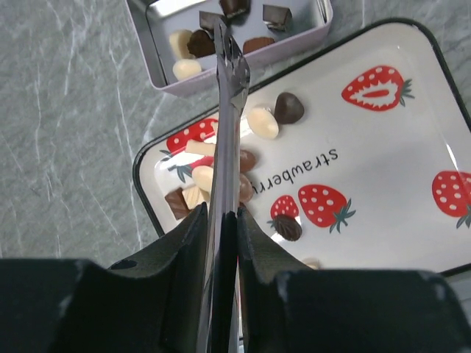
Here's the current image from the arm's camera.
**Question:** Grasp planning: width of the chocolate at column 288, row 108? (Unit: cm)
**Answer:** ~2.9 centimetres

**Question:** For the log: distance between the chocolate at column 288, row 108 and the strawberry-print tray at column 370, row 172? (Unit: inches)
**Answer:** ~4.4 inches

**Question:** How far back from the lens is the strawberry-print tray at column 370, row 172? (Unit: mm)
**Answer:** ~310 millimetres

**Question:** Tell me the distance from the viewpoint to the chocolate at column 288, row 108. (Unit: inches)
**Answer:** ~11.8 inches

